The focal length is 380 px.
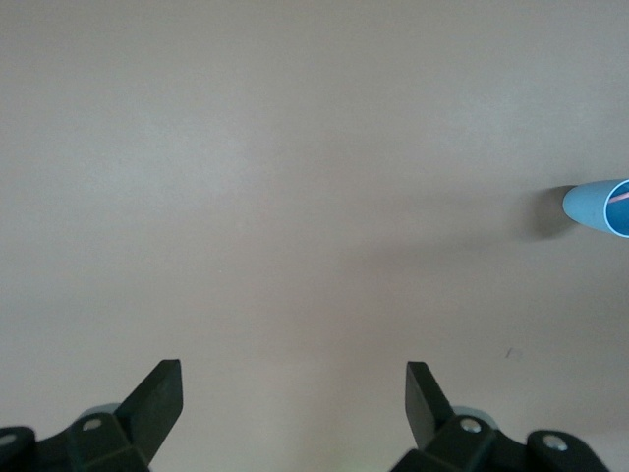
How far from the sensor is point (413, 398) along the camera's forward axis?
0.138m

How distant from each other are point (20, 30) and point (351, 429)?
0.804 meters

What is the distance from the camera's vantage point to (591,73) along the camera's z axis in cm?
56.7

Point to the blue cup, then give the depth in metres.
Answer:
[594, 206], 0.523 metres

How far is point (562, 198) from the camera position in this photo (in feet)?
1.959

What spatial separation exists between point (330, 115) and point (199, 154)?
0.684 ft

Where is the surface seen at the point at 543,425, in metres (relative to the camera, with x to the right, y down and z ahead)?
(0.396, 0.325, 0.662)

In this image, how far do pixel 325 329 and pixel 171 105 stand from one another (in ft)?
1.389

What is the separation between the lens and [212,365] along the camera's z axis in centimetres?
63.5

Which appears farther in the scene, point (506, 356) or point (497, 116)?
point (506, 356)

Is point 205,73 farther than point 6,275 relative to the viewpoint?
No

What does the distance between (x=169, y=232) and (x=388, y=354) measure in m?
0.408

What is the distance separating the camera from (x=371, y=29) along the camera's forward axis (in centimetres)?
55.3

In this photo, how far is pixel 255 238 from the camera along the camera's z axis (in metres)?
0.601

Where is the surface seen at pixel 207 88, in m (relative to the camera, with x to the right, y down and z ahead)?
(-0.163, -0.226, 0.563)

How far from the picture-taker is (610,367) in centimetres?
64.6

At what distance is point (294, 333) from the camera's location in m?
0.628

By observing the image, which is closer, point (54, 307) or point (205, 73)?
point (205, 73)

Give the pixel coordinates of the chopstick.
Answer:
[619,197]
